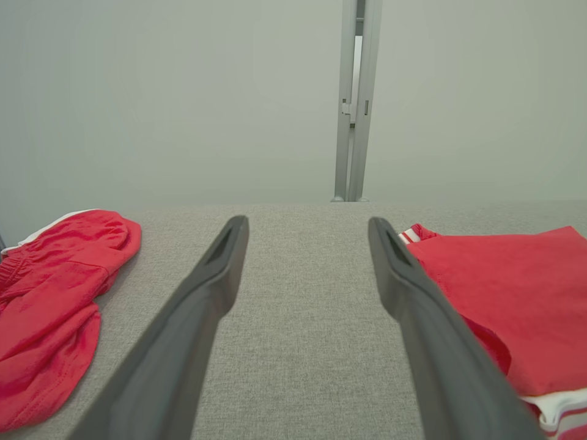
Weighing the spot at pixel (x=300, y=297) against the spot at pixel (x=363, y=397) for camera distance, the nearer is the spot at pixel (x=363, y=397).
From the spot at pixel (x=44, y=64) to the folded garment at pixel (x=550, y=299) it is 0.990m.
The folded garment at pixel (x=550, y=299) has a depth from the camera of 0.245m.
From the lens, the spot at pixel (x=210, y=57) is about 0.674m away.
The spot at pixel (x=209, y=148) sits 0.770m from the camera.
